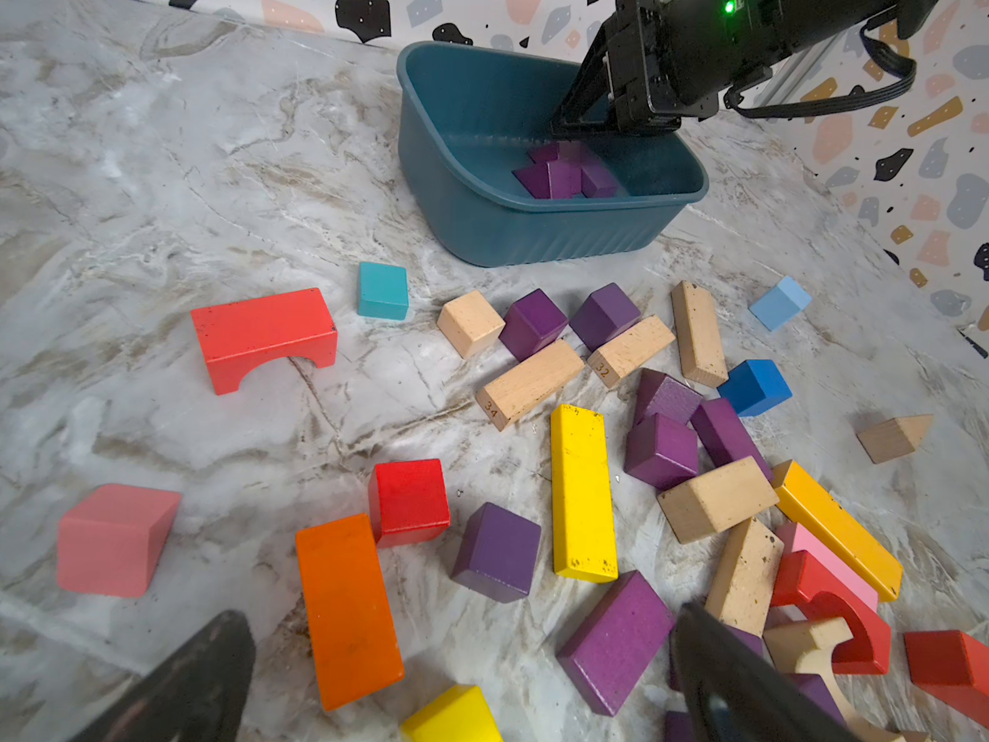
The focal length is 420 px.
[request] With the camera looking straight north, which compass direction, west or east, leads from the bright blue wooden cube @ (755,389) toward the orange block @ (355,647)?
[reply] West
[request] Should someone push the purple bar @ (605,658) leftward, as the camera sees it, to bring it within the gripper's reach?
[reply] Yes
[request] Is this statement false or true: the orange block @ (355,647) is not to the right of the purple bar?
[reply] True
[request] For a time-of-flight sensor at the lens, would the bright blue wooden cube @ (755,389) or the purple bar return its echo later? Answer the purple bar or the bright blue wooden cube @ (755,389).
[reply] The bright blue wooden cube
[request] Which direction, left or right, in the camera's frame, would you tell someone to slide the gripper so it sits level with the bright blue wooden cube @ (755,389) side to side?
[reply] Right
[request] Does a band rising from the image's bottom edge touch the purple bar before it touches the bright blue wooden cube @ (755,389)?
[reply] Yes
